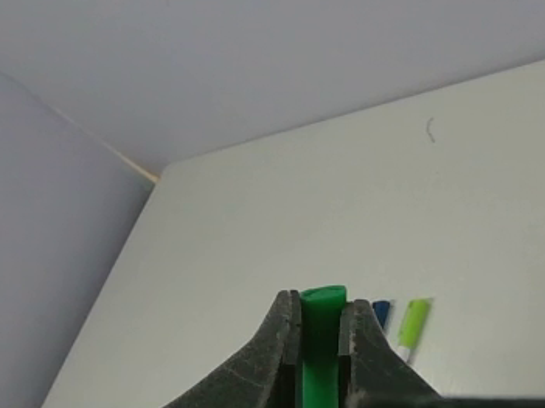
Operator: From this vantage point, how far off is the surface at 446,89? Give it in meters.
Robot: 0.609 m from the camera.
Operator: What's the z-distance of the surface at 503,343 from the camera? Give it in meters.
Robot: Estimated at 0.403 m.
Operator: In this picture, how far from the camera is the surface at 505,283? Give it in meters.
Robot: 0.431 m or so.
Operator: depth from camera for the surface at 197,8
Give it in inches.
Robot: It's about 25.3 in away.
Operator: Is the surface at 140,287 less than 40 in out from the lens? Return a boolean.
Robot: true
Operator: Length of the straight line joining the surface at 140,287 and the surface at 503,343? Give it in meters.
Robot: approx 0.502 m
